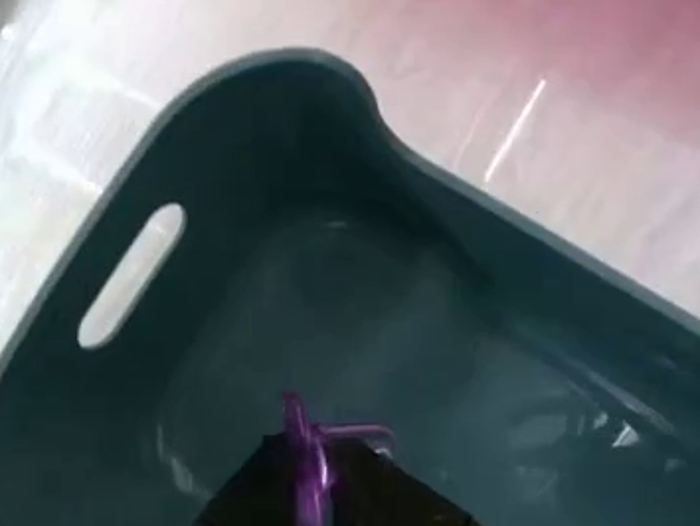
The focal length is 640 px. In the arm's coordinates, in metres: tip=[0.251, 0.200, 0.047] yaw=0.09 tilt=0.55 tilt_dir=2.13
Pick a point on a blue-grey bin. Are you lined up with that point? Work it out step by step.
Blue-grey bin: pixel (214, 252)
Where the gripper would land: (353, 457)
Error right in the picture ≈ -0.025 m
Error up in the picture ≈ 0.045 m
Picture right, in the arm's axes = (cos(yaw), sin(yaw)) = (cos(0.09), sin(0.09)) = (0.996, 0.090)
Picture up, in the arm's axes = (-sin(yaw), cos(yaw)) = (-0.090, 0.996)
Move = error right × picture right + error up × picture up = -0.025 × (0.996, 0.090) + 0.045 × (-0.090, 0.996) = (-0.029, 0.043) m
Goal = tip + move = (0.251, 0.200) + (-0.029, 0.043) = (0.222, 0.243) m
Distance to move = √((-0.029)² + 0.043²) = 0.052 m
Lined up (within 0.02 m)? 0.052 ≥ 0.02, so no
